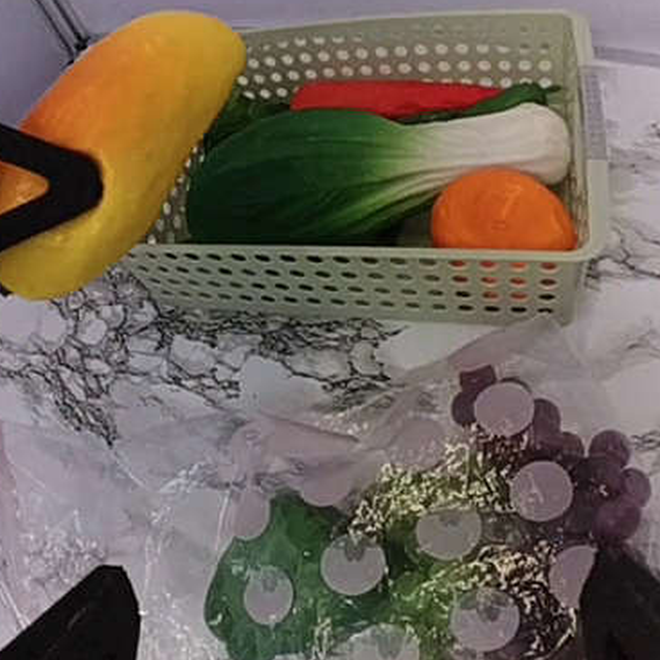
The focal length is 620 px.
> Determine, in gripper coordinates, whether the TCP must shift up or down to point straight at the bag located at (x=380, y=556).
In the gripper frame, pointing straight at the bag located at (x=380, y=556) requires the gripper to move down.
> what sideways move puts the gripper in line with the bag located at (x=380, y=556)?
Just about 11 millimeters right.
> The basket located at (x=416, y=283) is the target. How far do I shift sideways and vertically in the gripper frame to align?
It's 34 millimeters right and 55 millimeters down in the gripper's frame.
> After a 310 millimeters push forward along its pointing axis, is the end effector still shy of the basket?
No
